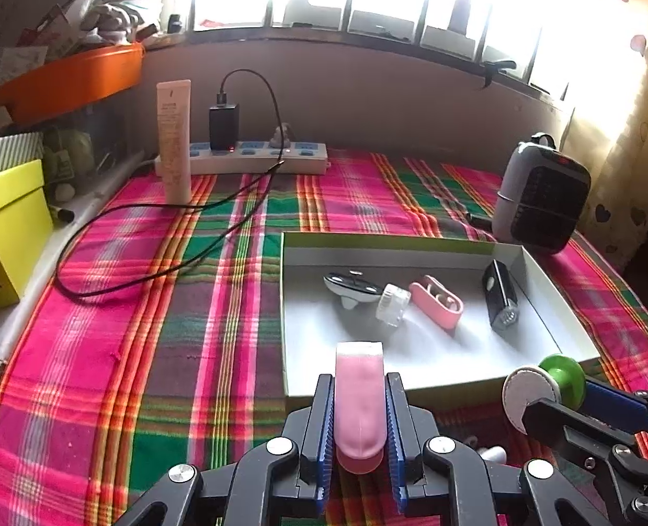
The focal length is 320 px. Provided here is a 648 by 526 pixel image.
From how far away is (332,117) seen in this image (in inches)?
21.91

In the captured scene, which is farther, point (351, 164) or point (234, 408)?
point (351, 164)

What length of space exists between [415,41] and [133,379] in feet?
2.16

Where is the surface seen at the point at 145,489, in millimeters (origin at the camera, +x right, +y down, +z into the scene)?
(-103, 118, 124)

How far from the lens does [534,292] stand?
0.27 meters

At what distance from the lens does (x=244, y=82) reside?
0.50m

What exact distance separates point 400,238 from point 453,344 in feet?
0.33

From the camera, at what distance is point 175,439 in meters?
0.15

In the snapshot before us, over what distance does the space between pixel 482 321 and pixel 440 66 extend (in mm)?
517

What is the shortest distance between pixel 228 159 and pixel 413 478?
1.433 ft

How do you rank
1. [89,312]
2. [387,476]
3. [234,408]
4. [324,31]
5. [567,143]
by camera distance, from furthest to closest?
[567,143] > [324,31] > [89,312] > [234,408] > [387,476]

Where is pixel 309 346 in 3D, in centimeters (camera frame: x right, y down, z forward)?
(-1.0, 5.6, 21.3)

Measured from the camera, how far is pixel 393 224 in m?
0.35

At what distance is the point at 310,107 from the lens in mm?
543

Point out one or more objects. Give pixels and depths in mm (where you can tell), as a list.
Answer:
- shallow white box [411,389]
- plaid cloth [175,338]: 209 mm
- grey clip [350,286]: 229 mm
- white tube [175,138]: 307 mm
- pink clip [437,301]: 234 mm
- power strip [254,157]: 425 mm

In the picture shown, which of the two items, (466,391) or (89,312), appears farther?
(89,312)

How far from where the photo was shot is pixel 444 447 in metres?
0.07

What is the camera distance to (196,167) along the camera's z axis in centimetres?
42.3
